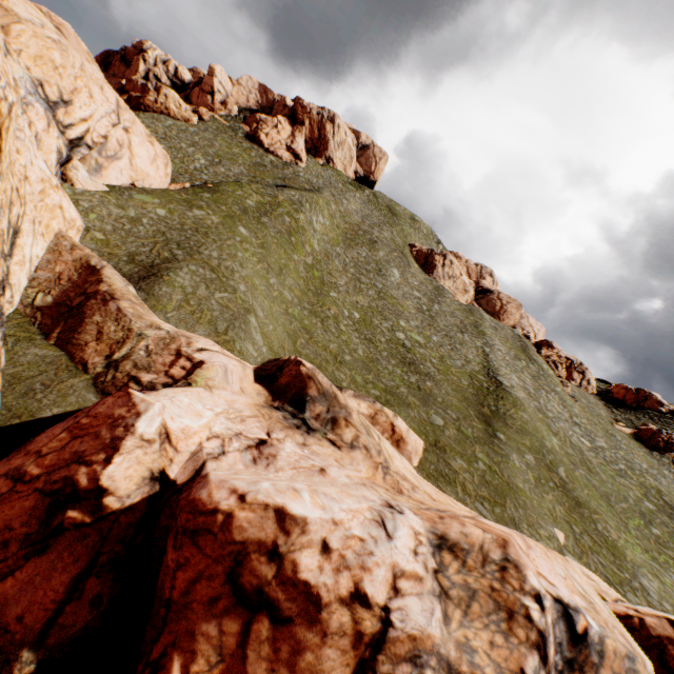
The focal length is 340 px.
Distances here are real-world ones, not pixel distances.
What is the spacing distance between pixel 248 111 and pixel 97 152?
58.7m

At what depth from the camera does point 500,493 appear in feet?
74.2

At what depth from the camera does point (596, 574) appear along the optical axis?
20.5 meters

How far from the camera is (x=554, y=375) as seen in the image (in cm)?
5244

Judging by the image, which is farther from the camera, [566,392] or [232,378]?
[566,392]

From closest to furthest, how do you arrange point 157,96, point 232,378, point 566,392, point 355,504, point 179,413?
point 355,504 < point 179,413 < point 232,378 < point 566,392 < point 157,96

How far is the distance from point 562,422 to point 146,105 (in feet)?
249

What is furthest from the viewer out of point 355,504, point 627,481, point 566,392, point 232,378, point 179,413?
point 566,392

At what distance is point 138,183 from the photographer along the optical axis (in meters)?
29.7

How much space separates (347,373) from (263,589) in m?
20.5

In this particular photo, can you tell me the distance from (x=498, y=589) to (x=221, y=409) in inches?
454

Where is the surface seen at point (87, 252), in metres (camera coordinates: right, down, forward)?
(-13.96, -4.75, 18.89)

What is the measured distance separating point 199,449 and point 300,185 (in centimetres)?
5736

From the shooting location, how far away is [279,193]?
4428 cm

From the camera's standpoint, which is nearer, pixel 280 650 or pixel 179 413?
pixel 280 650

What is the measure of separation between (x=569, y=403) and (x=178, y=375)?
51242mm

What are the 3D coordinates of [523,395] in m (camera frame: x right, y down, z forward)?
(21.22, 6.63, 38.25)

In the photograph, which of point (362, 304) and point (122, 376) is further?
point (362, 304)

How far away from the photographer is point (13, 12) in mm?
18250

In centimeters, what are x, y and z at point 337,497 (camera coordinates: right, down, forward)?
(2, 465, 977)

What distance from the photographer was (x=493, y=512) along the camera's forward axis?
20812 mm

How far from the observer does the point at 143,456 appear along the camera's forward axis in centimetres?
1017

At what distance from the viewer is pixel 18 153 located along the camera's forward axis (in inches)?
606
